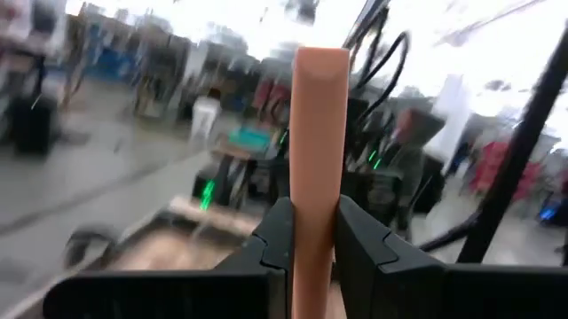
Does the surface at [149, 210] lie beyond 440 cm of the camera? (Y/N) N.
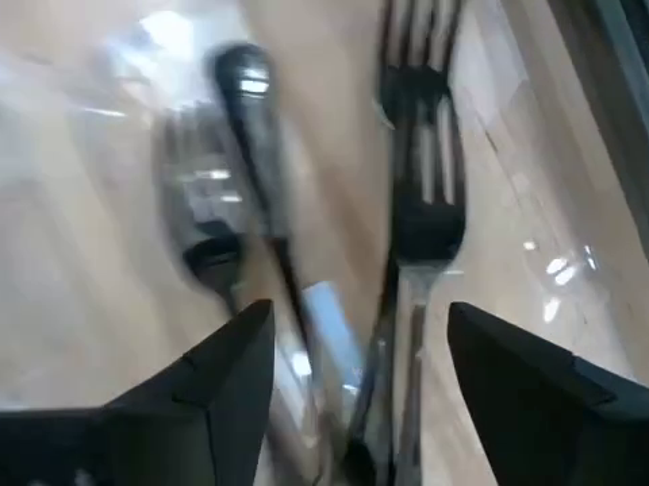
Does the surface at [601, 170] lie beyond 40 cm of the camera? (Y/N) N.
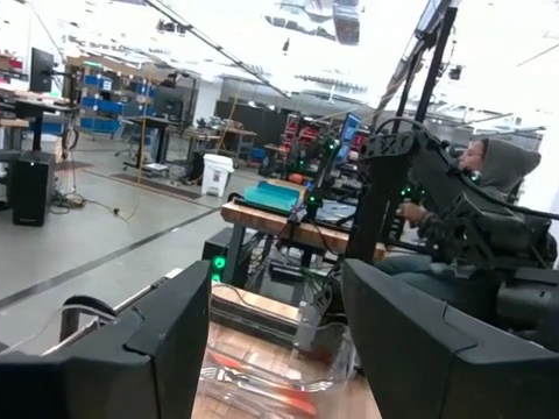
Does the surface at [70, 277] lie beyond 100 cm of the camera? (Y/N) Y.
